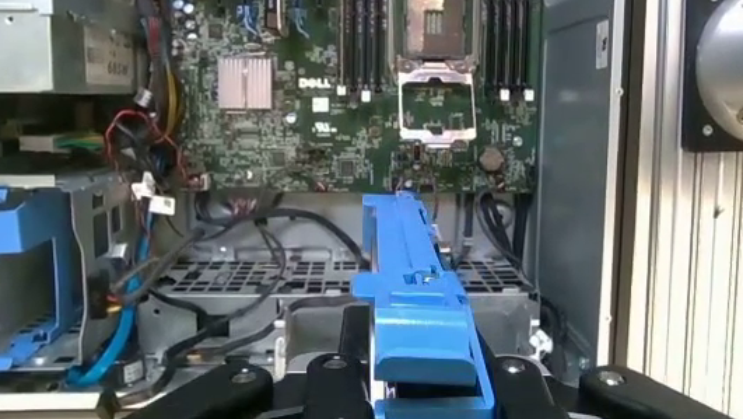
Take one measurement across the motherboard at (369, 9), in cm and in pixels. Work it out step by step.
True size ≈ 30.8 cm
Edges: (171, 9), (539, 9)
Apparent size = 539 - 171 = 368 px
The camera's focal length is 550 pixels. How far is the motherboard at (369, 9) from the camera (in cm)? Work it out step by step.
Distance from the camera = focal length · true size / apparent size = 550 · 30.8 / 368 = 46.0 cm
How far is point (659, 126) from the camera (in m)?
0.50
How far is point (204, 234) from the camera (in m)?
0.49
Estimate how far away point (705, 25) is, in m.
0.49
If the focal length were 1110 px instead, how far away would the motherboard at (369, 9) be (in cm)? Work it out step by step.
Distance from the camera = focal length · true size / apparent size = 1110 · 30.8 / 368 = 92.9 cm
